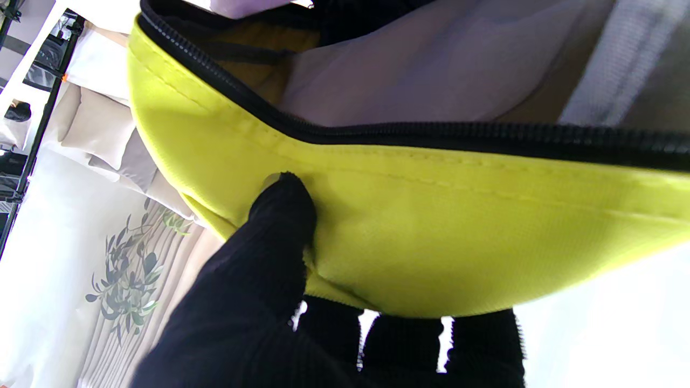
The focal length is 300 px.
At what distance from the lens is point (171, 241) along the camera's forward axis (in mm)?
691

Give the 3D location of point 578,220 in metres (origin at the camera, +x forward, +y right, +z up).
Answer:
(0.068, 0.058, -0.005)

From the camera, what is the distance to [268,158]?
0.360ft

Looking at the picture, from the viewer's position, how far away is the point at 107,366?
0.654m

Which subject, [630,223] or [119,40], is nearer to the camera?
[630,223]

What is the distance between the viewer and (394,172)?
87mm

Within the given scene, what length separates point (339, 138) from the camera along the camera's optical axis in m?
0.096

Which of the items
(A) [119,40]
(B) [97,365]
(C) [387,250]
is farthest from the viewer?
(A) [119,40]

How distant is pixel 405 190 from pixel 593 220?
1.72 inches

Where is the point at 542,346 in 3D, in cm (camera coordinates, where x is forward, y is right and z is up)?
(45.1, 32.9, -22.6)

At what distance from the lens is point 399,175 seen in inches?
3.40

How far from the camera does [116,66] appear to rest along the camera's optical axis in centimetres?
89.5

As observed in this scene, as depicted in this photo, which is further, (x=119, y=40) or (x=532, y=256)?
(x=119, y=40)

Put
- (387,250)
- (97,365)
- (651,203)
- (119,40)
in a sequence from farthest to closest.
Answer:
1. (119,40)
2. (97,365)
3. (387,250)
4. (651,203)

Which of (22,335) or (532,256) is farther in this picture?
(22,335)

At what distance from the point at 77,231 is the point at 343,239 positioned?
95.0cm

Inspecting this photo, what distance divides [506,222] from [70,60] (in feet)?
4.361

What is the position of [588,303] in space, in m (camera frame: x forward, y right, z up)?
(0.447, 0.397, -0.159)

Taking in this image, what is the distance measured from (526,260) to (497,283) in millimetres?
10

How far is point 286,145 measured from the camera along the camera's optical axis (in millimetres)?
106

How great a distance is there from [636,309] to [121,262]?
1.006m

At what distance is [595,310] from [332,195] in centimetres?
55.8

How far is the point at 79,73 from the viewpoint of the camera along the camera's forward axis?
92.2 centimetres
